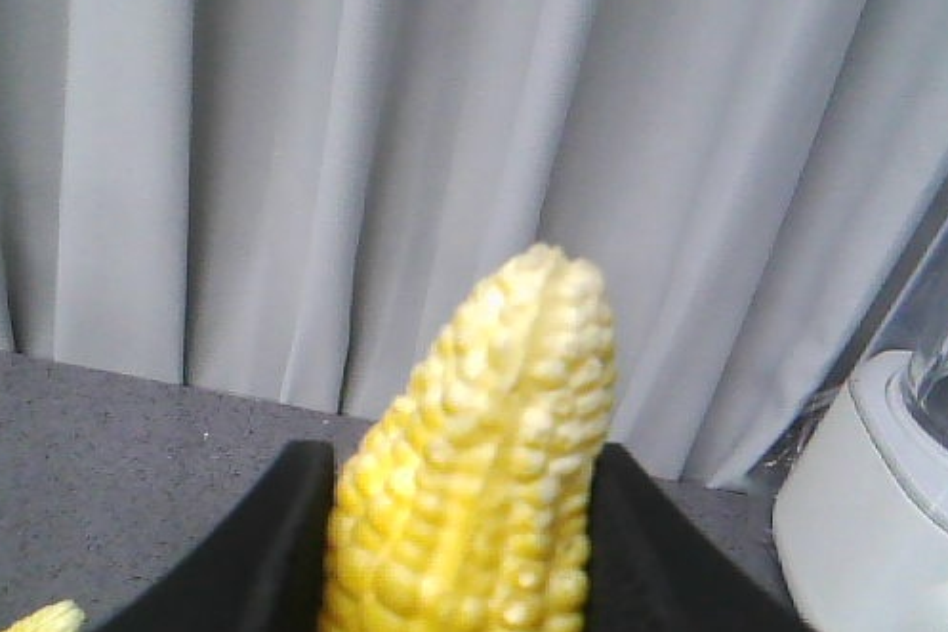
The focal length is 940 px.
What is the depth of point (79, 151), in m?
0.63
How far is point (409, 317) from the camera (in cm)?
70.2
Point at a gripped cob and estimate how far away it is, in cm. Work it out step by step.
Location: (468, 461)
Opposite edges: (336, 497), (583, 517)
Apparent size = √((583 − 336)² + (517 − 497)²) = 248 px
True size ≈ 2.8 cm
Depth = focal length × true size / apparent size = 940 × 2.8 / 248 = 10.6 cm
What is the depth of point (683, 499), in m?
0.72
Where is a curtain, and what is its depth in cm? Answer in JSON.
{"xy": [134, 79], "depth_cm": 60.1}
